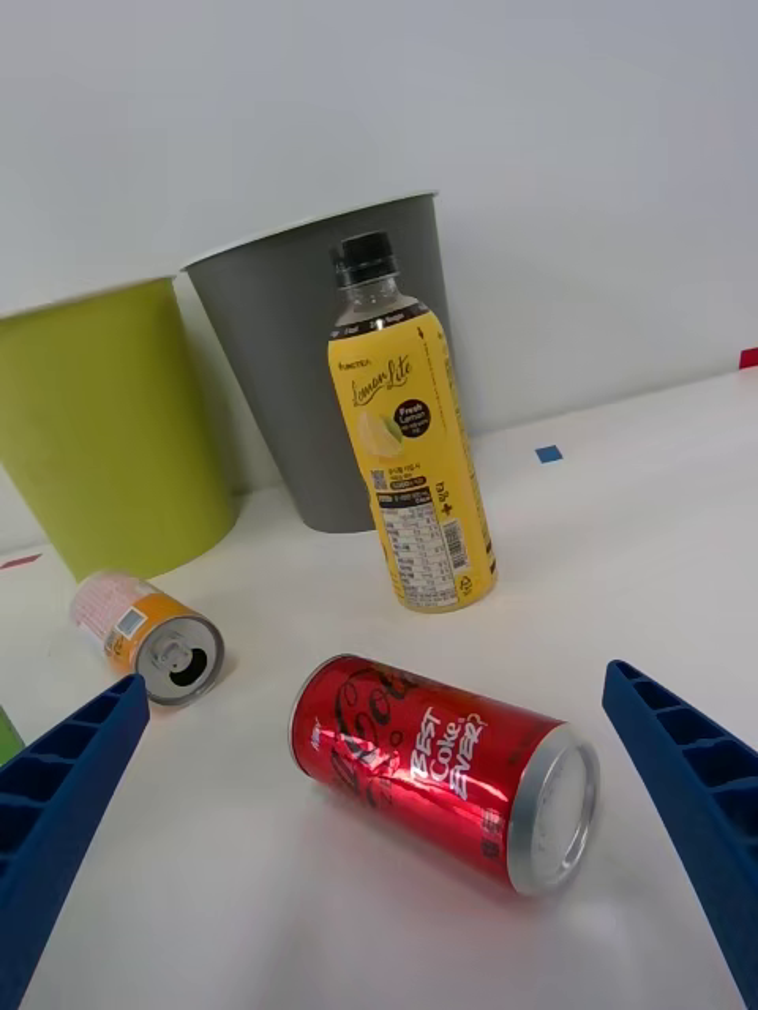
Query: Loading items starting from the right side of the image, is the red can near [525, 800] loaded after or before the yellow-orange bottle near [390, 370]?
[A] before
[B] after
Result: A
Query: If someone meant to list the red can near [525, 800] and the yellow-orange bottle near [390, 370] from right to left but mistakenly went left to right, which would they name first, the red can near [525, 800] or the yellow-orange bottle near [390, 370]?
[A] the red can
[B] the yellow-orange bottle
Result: B
